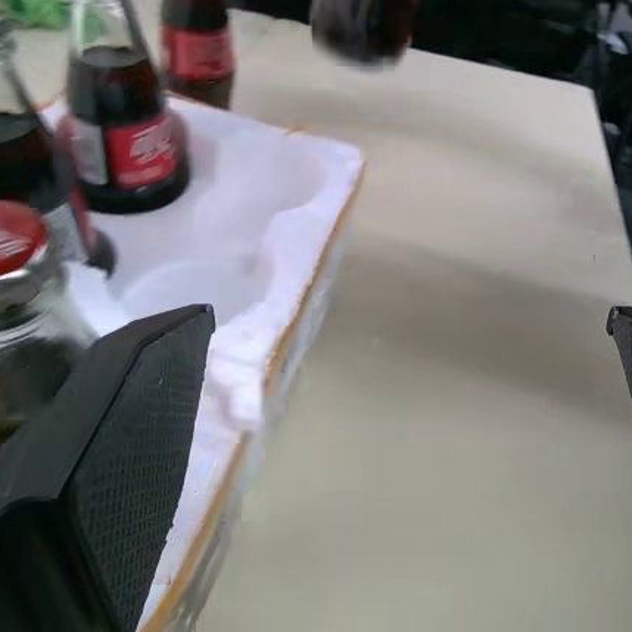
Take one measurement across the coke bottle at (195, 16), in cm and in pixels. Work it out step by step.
Real size ~ 4.4 cm
Endpoints: (162, 16), (227, 16)
Size in the image = 227 - 162 = 65 px
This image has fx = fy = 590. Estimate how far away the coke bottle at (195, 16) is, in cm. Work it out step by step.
Distance from the camera = focal length * real size / size in the image = 590 * 4.4 / 65 = 39.9 cm
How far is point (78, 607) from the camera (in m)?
0.060
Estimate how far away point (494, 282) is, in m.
0.408
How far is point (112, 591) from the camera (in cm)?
6.4
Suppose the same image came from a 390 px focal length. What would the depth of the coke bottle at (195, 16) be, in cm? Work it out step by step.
Distance from the camera = focal length * real size / size in the image = 390 * 4.4 / 65 = 26.4 cm
